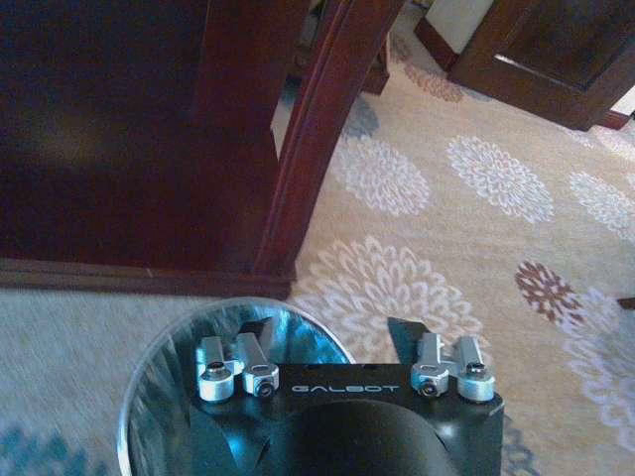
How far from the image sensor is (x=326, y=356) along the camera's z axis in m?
0.440

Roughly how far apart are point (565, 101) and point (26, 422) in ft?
7.226

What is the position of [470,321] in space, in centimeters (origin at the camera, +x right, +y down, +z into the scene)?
(33.6, 17.4, 82.6)

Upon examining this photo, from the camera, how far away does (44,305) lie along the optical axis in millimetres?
566

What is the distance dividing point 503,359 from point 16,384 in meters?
0.828

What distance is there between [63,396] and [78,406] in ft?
0.082

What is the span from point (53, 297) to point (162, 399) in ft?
1.102

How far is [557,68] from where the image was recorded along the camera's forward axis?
1715 millimetres

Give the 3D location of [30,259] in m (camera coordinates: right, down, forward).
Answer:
(-0.392, 0.026, 0.533)

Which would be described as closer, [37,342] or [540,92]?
[37,342]

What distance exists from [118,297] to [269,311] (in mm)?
322

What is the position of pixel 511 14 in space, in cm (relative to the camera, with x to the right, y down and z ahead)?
(80.2, -91.8, 155.9)

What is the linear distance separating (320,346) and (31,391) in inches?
15.11

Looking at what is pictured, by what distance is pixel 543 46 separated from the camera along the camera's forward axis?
1657mm

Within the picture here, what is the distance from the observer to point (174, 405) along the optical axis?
0.360 meters

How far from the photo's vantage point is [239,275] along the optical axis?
0.640 meters

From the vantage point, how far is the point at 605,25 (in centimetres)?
157.3

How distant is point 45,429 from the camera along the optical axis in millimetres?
476

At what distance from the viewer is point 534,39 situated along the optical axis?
1.633 meters
